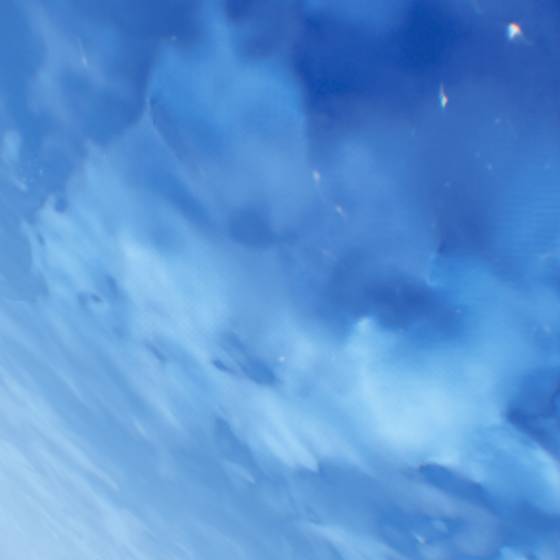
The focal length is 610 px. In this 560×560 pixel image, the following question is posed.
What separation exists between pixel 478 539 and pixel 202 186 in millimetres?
9223

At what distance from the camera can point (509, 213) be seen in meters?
8.80

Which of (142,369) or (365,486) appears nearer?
(365,486)

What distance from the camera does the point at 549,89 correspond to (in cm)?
770

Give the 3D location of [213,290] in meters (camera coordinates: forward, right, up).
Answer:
(13.10, -1.49, -0.26)

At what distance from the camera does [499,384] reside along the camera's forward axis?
10.6 meters

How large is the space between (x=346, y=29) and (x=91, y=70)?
16.5ft

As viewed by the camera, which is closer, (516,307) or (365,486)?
(516,307)

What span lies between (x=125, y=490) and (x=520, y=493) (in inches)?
705

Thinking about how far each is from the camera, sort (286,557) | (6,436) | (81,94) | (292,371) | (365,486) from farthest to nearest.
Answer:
1. (6,436)
2. (286,557)
3. (365,486)
4. (292,371)
5. (81,94)

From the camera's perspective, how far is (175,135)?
11.0 m

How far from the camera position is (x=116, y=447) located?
22.6 metres

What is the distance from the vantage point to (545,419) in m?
10.6

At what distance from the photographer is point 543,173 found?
8278 mm

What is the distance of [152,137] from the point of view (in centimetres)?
1128

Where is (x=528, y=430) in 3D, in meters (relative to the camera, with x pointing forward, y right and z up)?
(10.90, 3.88, -2.51)

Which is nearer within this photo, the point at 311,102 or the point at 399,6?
the point at 399,6

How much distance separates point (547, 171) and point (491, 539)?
8.31 m

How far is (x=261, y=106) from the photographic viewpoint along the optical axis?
9688 mm

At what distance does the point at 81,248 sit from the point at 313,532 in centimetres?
1027

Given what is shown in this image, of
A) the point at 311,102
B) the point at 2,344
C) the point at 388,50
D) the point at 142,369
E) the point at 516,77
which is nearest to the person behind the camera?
the point at 516,77

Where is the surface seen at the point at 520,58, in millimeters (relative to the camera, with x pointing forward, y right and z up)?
(7644, 2482, 2357)

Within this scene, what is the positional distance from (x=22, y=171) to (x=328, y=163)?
838cm
